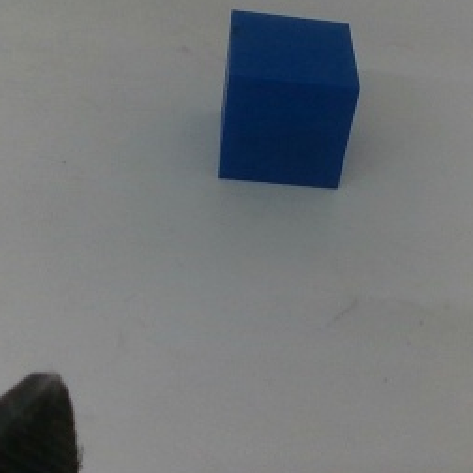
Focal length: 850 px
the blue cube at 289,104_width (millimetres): 52
